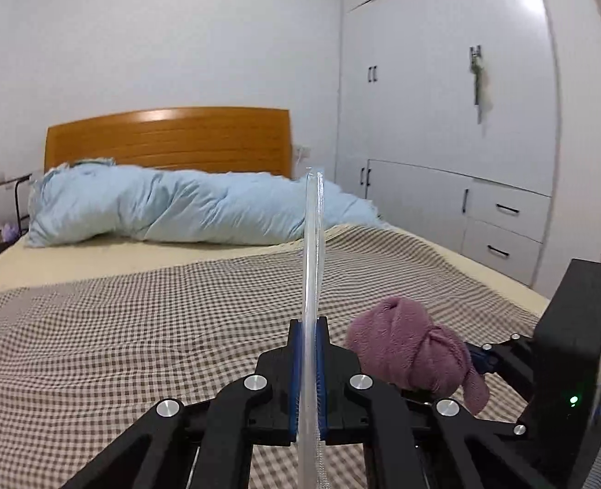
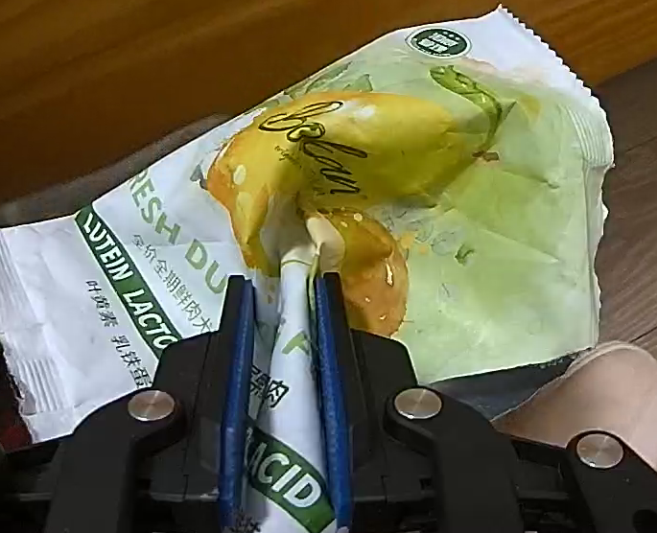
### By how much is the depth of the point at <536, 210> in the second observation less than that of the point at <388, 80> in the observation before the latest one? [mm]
1433 mm.

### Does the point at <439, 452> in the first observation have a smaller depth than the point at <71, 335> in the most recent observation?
Yes.

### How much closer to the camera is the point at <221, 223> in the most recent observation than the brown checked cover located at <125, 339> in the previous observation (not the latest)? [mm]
265 mm.

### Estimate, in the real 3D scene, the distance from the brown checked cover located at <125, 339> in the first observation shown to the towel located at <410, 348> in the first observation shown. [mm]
439 mm.

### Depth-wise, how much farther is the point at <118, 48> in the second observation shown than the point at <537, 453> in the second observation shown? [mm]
126 mm.

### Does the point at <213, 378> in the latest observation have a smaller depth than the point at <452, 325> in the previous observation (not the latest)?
Yes.

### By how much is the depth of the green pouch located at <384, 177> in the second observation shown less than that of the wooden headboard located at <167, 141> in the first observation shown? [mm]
1472 mm.

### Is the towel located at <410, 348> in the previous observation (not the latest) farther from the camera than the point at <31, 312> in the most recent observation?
Yes.

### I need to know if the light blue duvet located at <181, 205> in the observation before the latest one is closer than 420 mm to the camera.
No.

